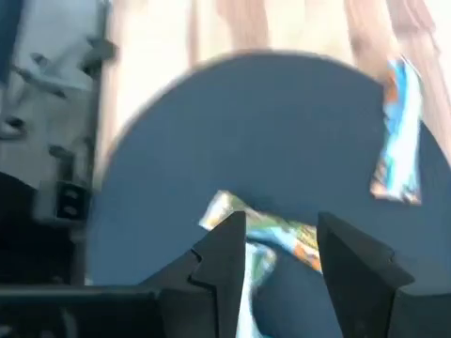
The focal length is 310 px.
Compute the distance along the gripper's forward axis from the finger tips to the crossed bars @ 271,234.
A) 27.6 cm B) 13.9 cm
B)
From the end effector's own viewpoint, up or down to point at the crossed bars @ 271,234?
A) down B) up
A)
